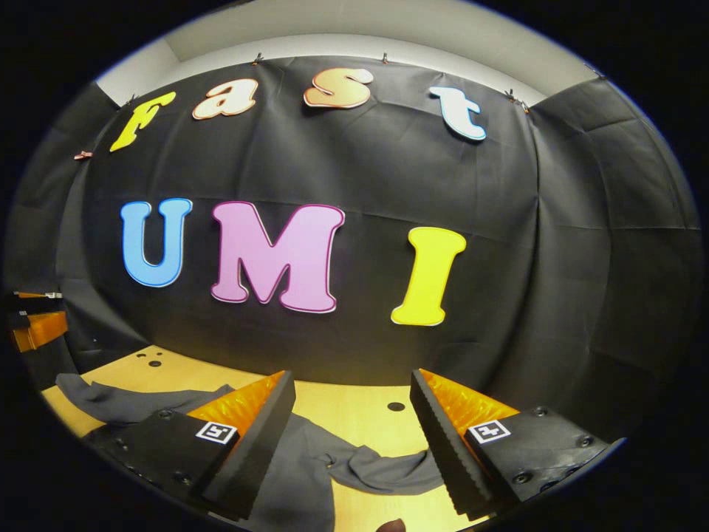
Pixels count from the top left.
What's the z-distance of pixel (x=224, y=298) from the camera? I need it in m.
0.594
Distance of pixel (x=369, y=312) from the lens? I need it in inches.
24.8
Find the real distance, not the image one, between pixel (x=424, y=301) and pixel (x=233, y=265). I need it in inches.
20.9
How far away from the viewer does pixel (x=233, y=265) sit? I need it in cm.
57.7
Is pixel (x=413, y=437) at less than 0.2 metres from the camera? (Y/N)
N
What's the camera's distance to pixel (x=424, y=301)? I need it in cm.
62.9
